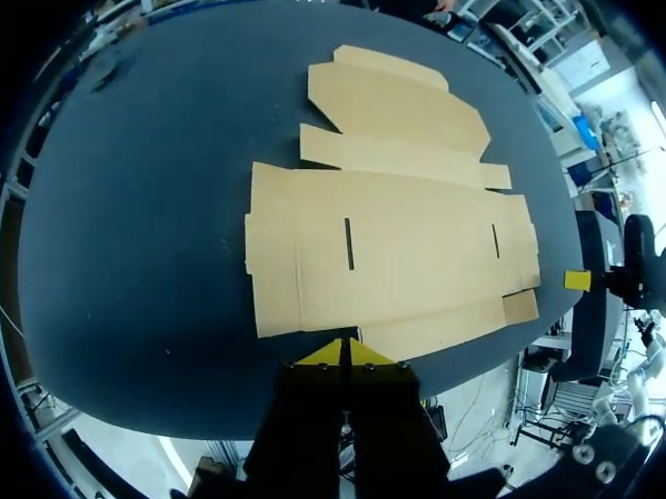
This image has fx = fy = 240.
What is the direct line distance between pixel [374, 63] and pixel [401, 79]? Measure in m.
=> 0.046
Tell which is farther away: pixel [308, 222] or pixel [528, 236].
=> pixel [528, 236]
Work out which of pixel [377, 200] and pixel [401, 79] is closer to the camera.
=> pixel [377, 200]
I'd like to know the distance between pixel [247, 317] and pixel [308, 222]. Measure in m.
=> 0.092
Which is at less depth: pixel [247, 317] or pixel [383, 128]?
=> pixel [247, 317]
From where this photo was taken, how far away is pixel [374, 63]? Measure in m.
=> 0.251
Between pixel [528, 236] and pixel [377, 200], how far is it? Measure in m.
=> 0.242
